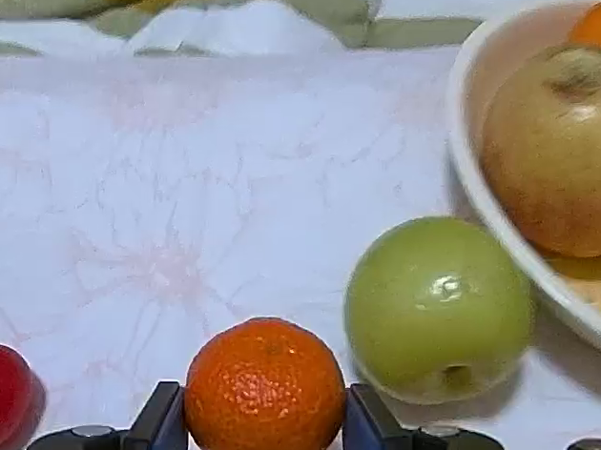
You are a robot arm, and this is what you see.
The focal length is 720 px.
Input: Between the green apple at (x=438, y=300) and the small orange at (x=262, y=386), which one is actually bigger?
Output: the green apple
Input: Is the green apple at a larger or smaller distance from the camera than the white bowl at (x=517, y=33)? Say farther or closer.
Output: closer
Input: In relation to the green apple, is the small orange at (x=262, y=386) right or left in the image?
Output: left
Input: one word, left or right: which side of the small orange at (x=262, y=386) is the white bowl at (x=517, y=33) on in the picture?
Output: right
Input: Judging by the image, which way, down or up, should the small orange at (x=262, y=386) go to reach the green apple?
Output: up
